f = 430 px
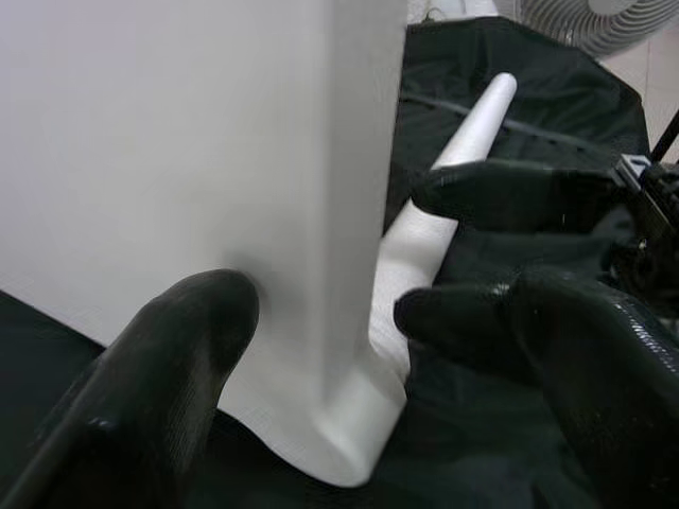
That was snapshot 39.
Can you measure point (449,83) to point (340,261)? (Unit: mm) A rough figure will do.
Looks like 360 mm.
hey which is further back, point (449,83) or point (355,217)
The farther one is point (449,83).
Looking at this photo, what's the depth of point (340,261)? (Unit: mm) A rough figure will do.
Point (340,261) sits about 90 mm away.
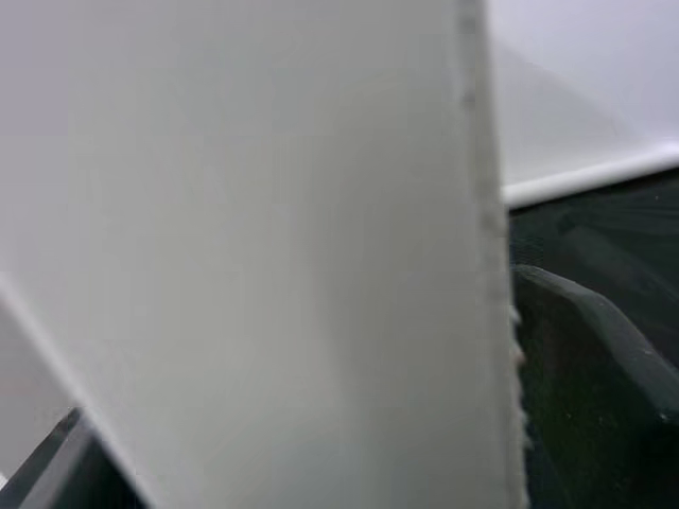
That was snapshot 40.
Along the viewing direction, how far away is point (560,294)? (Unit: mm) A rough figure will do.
Maybe 71 mm.
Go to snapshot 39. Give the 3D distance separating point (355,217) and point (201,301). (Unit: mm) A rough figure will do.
I'd say 35 mm.
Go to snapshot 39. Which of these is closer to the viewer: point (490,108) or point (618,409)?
Point (618,409).
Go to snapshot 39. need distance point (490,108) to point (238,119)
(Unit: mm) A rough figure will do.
Just about 297 mm.
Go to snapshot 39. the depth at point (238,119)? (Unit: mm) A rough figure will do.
About 71 mm.
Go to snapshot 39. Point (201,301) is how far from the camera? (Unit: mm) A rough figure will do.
The camera is 73 mm from point (201,301).
